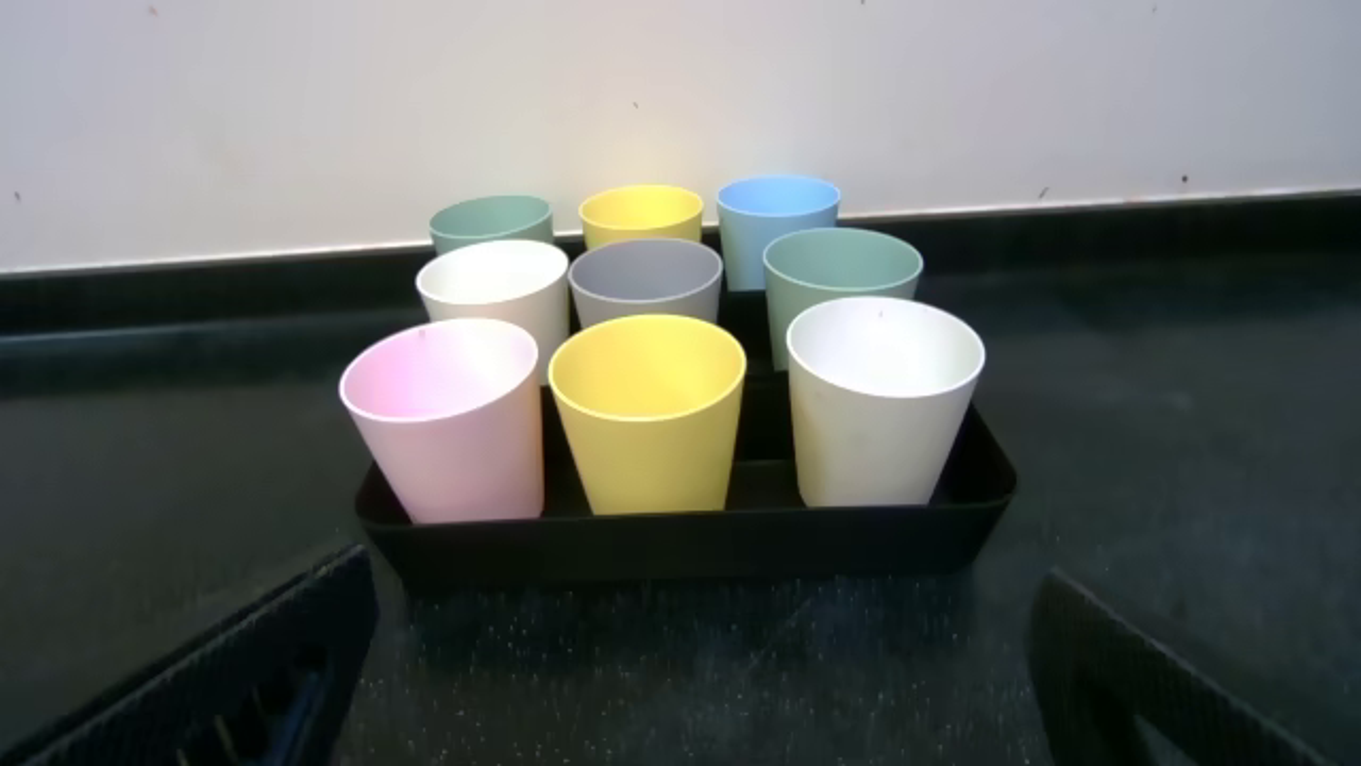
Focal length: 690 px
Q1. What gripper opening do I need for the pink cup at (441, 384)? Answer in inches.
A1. About 2.5 inches

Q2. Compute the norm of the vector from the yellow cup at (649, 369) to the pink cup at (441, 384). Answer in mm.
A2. About 88 millimeters

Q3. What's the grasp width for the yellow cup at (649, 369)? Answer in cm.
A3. About 6.4 centimeters

